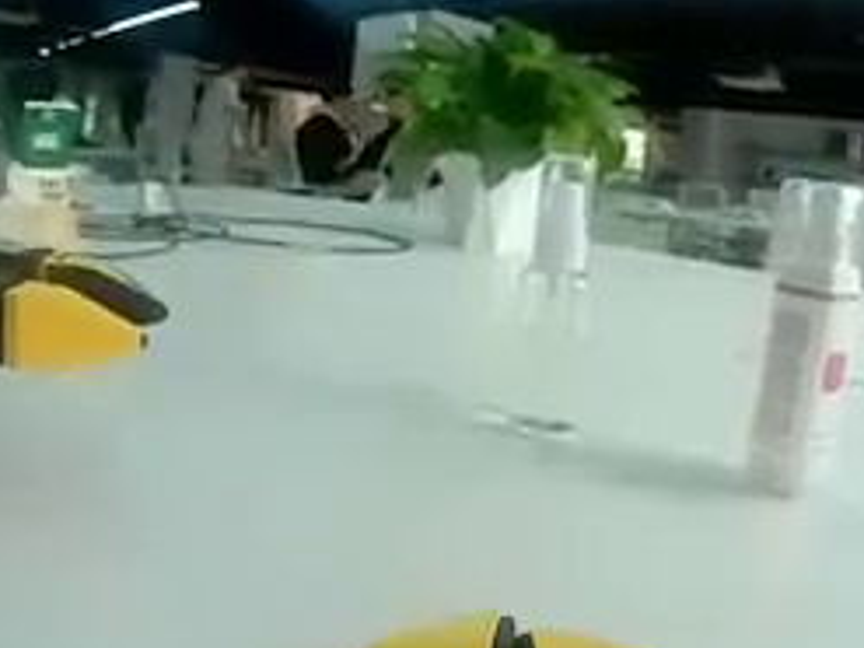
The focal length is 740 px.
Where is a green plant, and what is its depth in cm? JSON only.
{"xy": [505, 96], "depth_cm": 90.6}
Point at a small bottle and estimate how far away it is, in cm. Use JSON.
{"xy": [816, 295], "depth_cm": 26.6}
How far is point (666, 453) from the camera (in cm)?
31.8
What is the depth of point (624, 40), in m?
5.235
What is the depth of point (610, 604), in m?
0.190
